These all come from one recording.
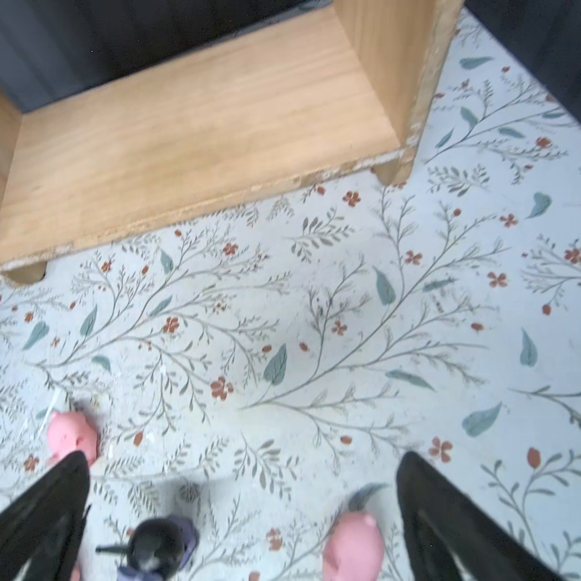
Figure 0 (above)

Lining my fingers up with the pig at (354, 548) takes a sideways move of 67 millimeters to the right.
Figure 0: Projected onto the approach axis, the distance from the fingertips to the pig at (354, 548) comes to 44 millimeters.
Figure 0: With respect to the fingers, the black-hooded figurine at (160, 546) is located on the left.
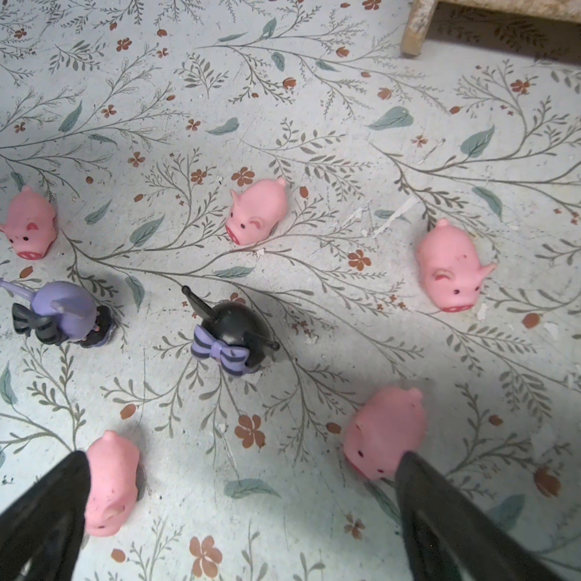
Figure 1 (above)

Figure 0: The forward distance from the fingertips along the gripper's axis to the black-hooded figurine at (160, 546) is 52 millimeters.
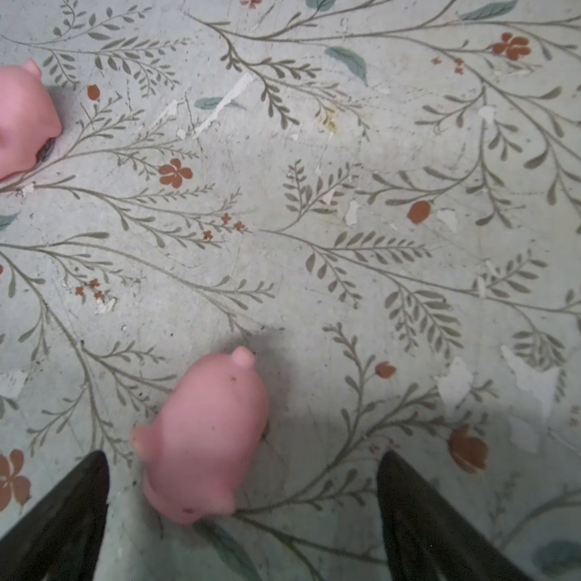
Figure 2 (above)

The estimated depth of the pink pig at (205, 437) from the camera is 89 millimeters.
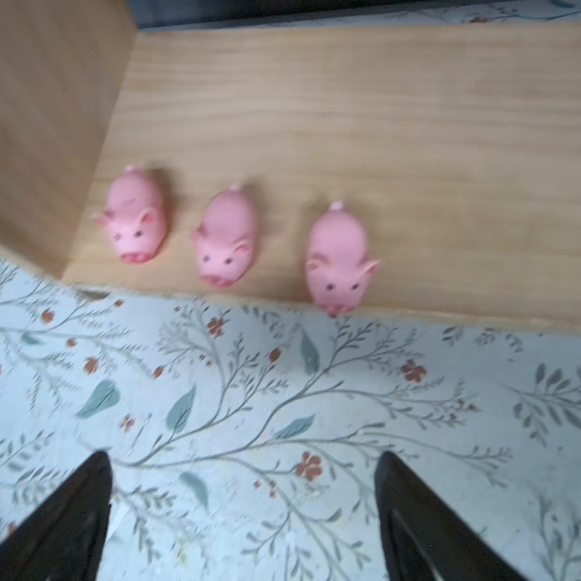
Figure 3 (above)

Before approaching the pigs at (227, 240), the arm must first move 6 millimeters to the left and 32 millimeters up.
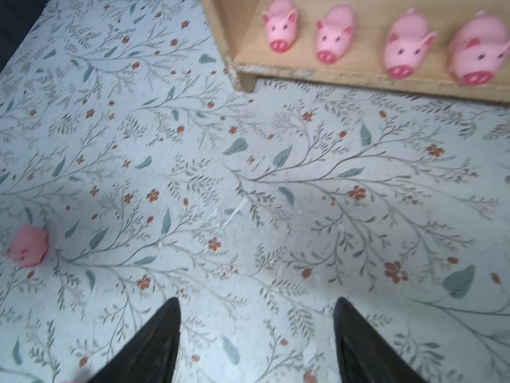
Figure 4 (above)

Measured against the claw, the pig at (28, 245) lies left.
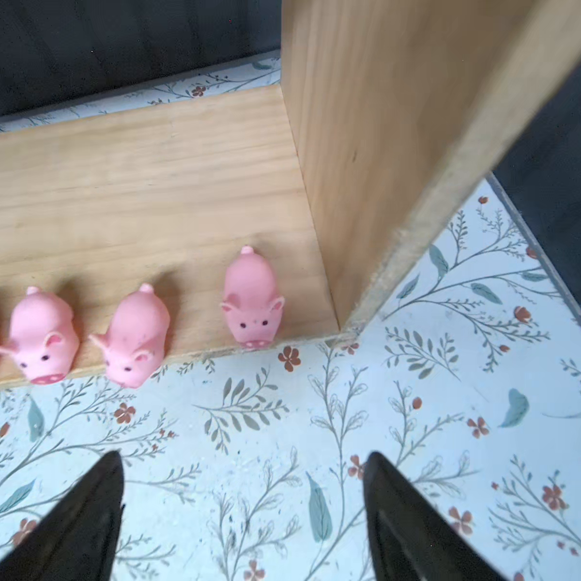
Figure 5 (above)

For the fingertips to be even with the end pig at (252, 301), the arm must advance 83 millimeters.
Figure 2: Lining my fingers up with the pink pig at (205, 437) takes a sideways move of 9 millimeters to the left.
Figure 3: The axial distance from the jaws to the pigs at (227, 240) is 92 millimeters.
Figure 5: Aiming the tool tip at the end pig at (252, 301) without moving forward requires 6 millimeters to the right and 4 millimeters up.
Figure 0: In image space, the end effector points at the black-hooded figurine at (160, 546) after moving down.
